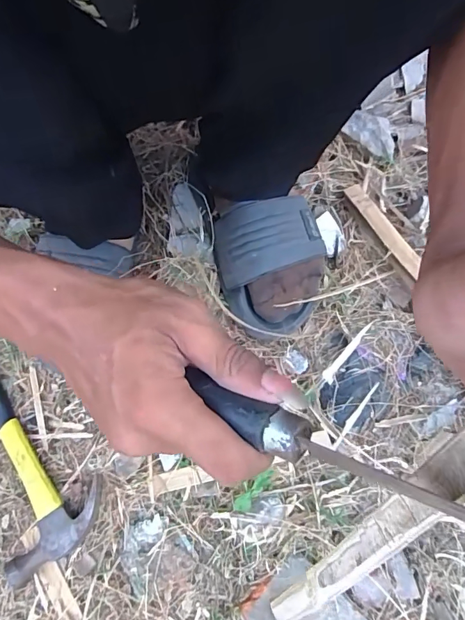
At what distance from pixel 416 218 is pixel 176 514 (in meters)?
0.423

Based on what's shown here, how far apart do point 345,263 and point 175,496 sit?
1.007 ft

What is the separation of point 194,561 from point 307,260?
0.981 feet

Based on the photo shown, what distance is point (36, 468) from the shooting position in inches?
14.61

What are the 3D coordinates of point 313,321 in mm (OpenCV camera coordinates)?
(86, 13, 452)

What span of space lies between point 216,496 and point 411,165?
1.454ft

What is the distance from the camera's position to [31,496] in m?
0.359

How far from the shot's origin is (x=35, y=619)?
332mm

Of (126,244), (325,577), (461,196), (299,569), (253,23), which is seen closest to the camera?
(461,196)

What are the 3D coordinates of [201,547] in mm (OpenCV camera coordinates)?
(-27, 204, 357)

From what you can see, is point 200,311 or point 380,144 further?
point 380,144

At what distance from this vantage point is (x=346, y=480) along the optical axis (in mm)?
380

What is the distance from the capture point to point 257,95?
30.5cm

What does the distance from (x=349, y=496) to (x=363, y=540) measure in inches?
6.82

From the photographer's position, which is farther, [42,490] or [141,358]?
[42,490]

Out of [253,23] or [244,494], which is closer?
[253,23]

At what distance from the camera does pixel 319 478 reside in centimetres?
38.2

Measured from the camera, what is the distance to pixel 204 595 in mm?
345

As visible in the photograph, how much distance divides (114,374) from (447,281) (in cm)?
13.6

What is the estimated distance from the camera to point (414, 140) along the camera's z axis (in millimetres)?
538

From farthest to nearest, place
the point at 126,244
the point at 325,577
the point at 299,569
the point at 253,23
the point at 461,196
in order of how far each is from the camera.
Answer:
the point at 126,244 → the point at 299,569 → the point at 325,577 → the point at 253,23 → the point at 461,196

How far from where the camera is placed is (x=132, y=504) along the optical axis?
371 millimetres

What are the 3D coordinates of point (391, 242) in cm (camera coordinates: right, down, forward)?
(17.5, -7.4, 47.5)
